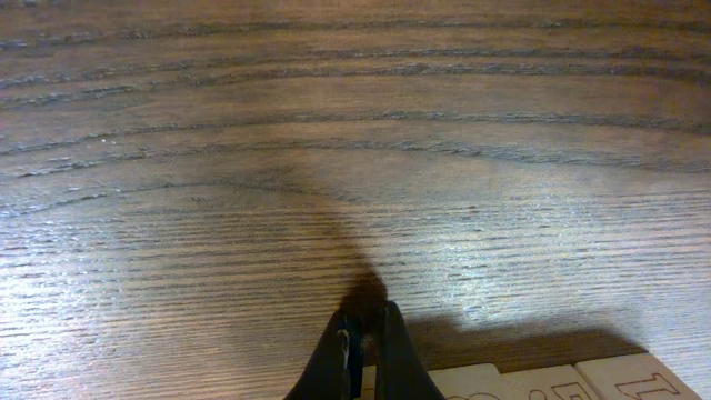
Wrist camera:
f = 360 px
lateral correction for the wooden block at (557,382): Right.
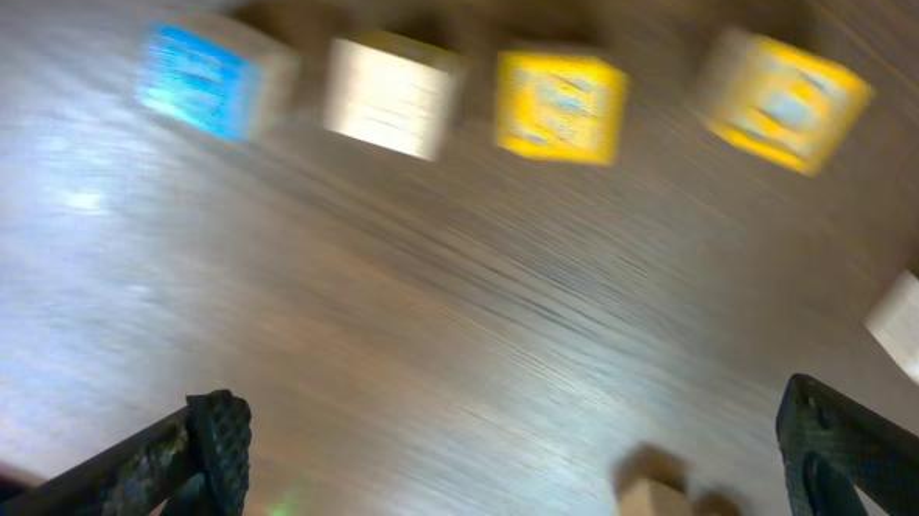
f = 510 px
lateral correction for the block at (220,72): Left.
